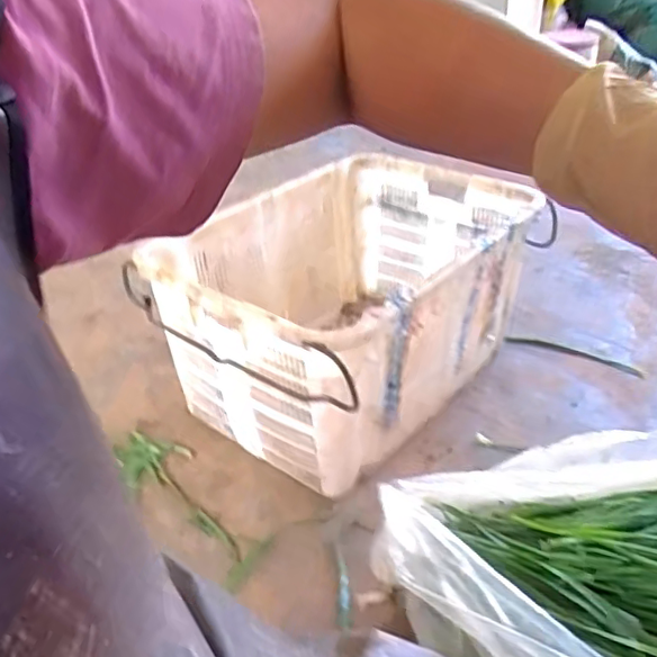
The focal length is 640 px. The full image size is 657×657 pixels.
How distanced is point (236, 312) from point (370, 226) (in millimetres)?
539

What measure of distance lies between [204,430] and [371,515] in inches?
13.70

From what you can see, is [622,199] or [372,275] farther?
[372,275]

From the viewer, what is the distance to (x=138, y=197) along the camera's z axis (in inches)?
11.43

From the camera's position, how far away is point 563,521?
708 mm

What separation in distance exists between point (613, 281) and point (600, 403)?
1.252 ft

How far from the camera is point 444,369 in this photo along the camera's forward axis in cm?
107.0

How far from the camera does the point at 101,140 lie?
0.257 metres

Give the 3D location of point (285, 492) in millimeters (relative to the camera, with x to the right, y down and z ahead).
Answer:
(-71, 267, 1045)

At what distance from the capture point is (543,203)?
3.398ft

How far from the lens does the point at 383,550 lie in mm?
680

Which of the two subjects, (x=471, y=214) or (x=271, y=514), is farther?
(x=471, y=214)

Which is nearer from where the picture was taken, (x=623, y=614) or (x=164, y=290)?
(x=623, y=614)

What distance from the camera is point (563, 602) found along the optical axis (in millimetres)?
618

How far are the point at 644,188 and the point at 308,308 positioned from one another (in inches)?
41.96

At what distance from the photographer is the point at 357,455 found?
0.999m

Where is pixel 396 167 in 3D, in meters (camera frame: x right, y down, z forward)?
(0.131, -0.311, 1.236)

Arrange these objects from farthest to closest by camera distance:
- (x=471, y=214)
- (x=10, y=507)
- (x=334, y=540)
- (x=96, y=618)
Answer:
(x=471, y=214)
(x=334, y=540)
(x=96, y=618)
(x=10, y=507)

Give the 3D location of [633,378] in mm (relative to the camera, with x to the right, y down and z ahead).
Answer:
(570, 93, 1195)

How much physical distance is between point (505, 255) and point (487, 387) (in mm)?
265

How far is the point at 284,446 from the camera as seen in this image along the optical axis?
3.319 feet

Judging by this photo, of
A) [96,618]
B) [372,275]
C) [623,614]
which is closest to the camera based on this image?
[96,618]

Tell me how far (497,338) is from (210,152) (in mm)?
975
